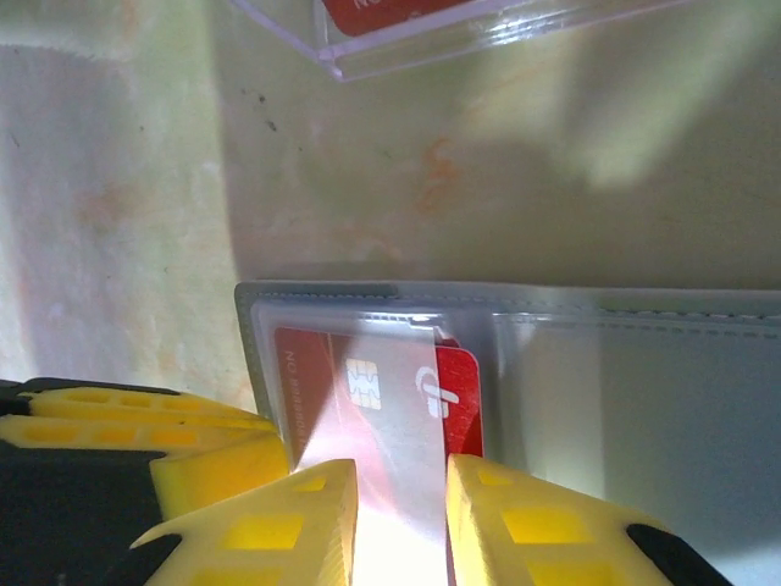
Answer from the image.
How much farther forward along the gripper's axis is the red credit card than the fingertips? Report lengths in cm. Roughly is fine. -> Approximately 2 cm
In the tool frame, what's the up-or-down component of the offset to the red credit card from the tool axis? Report lengths in cm. Roughly is fine. -> Up by 1 cm
